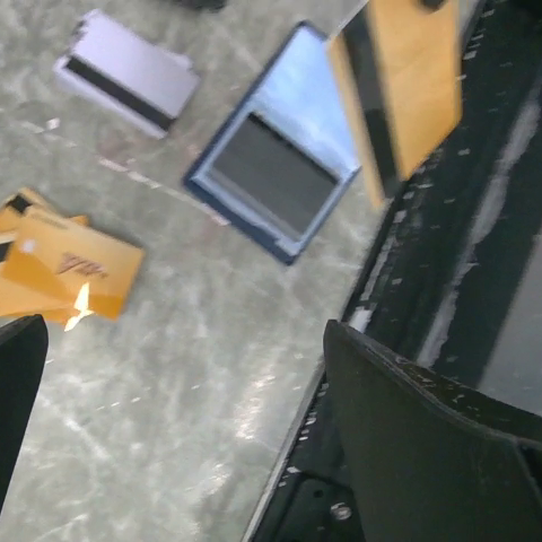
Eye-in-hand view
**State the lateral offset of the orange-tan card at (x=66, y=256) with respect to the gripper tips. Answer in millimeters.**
Left 91 millimeters

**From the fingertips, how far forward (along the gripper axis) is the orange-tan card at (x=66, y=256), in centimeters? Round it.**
About 14 centimeters

